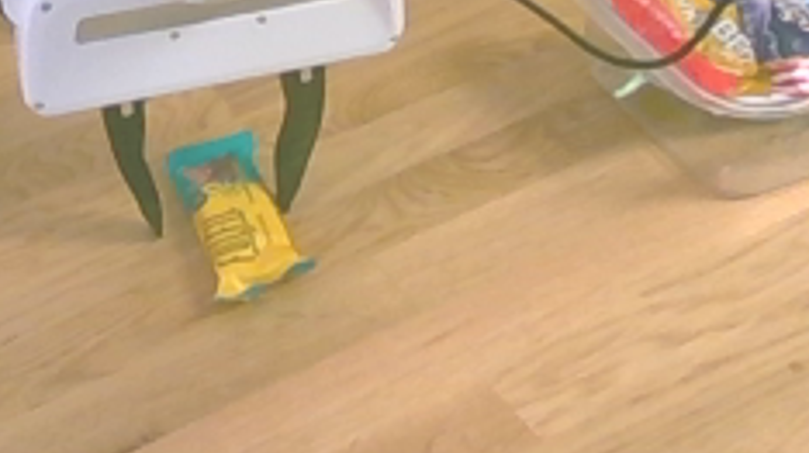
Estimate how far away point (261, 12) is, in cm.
68.1
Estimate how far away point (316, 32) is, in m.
0.696
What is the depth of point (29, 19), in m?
0.649
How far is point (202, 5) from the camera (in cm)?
67.3
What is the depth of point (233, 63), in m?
0.693
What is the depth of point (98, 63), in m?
0.672
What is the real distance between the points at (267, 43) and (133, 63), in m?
0.070
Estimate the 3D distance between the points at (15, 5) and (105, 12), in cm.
4.3
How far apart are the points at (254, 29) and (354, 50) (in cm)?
5.8
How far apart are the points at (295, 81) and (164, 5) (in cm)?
9.1
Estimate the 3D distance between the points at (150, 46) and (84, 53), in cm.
3.3
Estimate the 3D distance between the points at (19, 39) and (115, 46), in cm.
4.7
